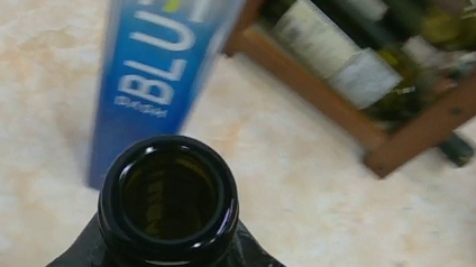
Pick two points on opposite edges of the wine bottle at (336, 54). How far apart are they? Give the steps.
Real span: about 7.1 cm
Edges: (319, 75), (367, 19)
Span in pixels = sqrt((367 - 319)^2 + (75 - 19)^2) = 74 px
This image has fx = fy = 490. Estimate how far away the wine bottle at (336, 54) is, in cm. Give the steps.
Depth = focal length * real span / span in pixels = 490 * 7.1 / 74 = 47.0 cm
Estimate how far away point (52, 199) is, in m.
0.421
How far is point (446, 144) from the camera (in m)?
0.492
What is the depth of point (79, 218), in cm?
41.9
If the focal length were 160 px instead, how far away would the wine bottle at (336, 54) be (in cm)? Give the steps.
Depth = focal length * real span / span in pixels = 160 * 7.1 / 74 = 15.4 cm
